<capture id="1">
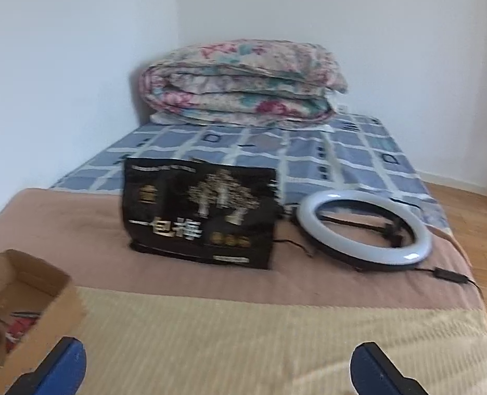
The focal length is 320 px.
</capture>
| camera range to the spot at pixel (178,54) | 108.6 cm |
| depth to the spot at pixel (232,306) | 39.3 cm |
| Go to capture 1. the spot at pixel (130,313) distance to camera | 37.5 cm |
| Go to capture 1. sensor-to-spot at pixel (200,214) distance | 45.7 cm |
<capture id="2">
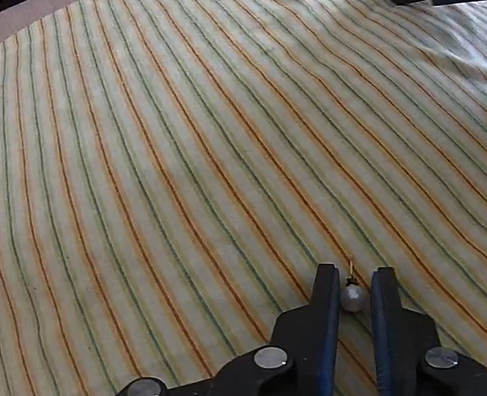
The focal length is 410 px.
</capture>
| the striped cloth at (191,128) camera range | 16.1 cm |
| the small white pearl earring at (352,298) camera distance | 11.3 cm |
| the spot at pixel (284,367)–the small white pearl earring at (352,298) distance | 4.3 cm |
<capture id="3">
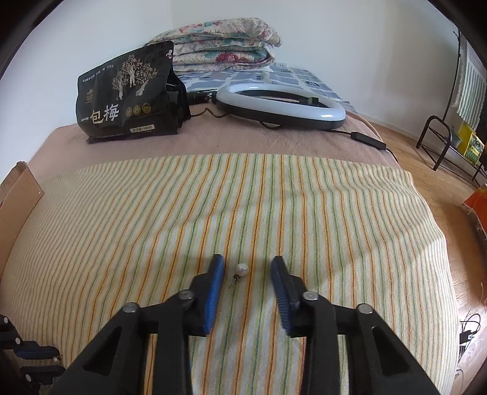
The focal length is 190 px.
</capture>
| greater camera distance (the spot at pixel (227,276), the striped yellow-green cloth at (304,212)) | The striped yellow-green cloth at (304,212) |
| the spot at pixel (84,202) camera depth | 16.0 cm |
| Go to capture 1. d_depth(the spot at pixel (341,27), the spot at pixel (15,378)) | 111.7 cm |
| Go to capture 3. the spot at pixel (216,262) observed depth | 10.6 cm |
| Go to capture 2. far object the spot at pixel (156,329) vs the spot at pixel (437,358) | The spot at pixel (156,329) |
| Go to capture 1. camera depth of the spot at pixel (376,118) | 145.4 cm |
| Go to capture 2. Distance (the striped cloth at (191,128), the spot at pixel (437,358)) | 12.3 cm |
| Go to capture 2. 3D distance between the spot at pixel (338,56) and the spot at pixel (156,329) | 13.9 cm |
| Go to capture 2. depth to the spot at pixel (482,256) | 11.7 cm |
